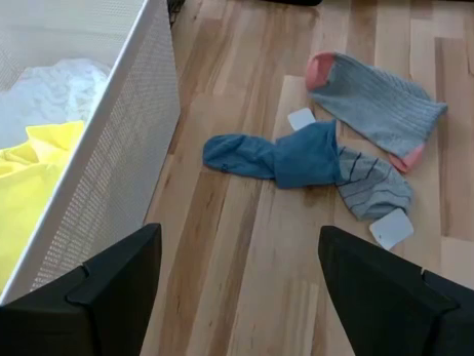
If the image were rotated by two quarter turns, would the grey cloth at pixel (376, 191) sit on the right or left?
left
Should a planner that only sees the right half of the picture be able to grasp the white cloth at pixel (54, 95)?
no
